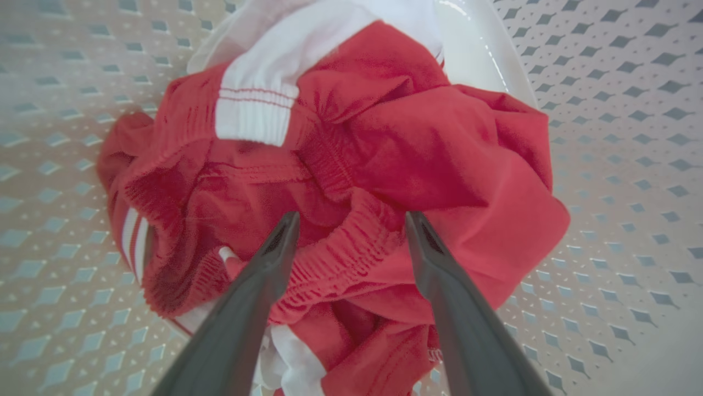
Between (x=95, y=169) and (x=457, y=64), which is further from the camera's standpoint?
(x=457, y=64)

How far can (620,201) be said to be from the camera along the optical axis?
13.1cm

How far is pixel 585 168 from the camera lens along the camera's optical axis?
14.7 cm

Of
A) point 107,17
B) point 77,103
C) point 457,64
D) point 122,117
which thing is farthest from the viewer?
point 457,64

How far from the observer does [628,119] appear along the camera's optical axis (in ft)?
0.40

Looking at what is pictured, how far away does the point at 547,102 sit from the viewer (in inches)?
6.07

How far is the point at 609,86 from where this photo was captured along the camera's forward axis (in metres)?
0.12

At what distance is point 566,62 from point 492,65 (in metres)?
0.05

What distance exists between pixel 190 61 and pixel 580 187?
0.23m

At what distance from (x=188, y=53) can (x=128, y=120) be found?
51 millimetres

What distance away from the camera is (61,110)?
10.8 cm

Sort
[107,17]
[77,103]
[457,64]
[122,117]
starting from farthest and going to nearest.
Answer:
1. [457,64]
2. [122,117]
3. [77,103]
4. [107,17]

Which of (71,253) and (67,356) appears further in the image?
(71,253)

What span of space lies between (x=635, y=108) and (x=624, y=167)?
0.096ft

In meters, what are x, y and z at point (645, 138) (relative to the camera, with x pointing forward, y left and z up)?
(0.119, -0.140, 0.035)

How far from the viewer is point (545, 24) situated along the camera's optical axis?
132mm

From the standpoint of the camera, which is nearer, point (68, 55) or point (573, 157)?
point (68, 55)

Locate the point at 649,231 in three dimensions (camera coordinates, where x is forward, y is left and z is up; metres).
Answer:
(0.118, -0.141, -0.010)

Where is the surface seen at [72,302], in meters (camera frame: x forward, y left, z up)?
(0.112, 0.127, -0.042)

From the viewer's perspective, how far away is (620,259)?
0.12 m

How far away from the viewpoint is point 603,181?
0.14 meters

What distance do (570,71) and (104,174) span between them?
26.4 centimetres

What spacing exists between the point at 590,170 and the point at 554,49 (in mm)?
70
